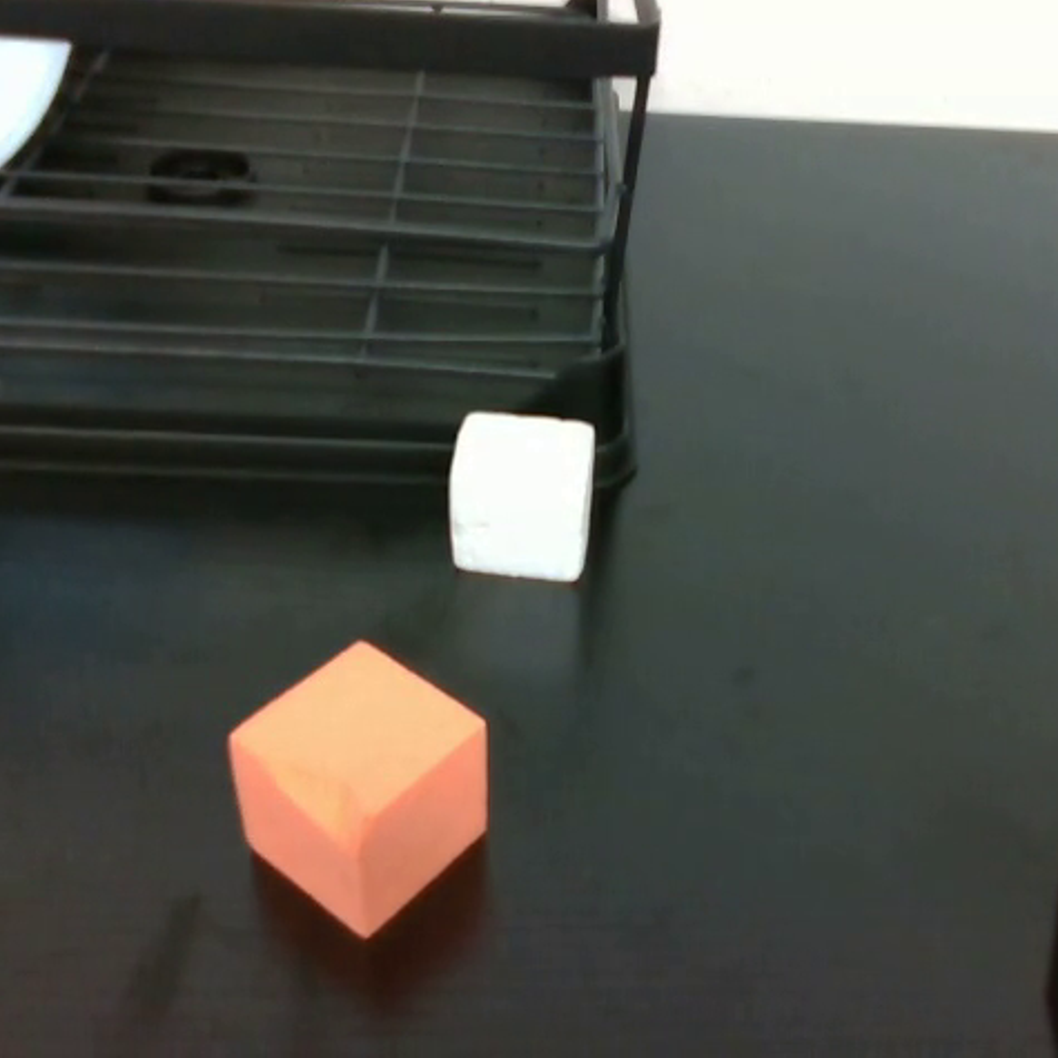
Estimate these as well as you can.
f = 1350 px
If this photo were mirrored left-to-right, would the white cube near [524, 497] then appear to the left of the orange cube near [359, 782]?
yes
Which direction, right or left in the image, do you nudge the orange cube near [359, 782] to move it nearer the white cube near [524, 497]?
right
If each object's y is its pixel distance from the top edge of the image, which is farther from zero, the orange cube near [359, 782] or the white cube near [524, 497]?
the orange cube
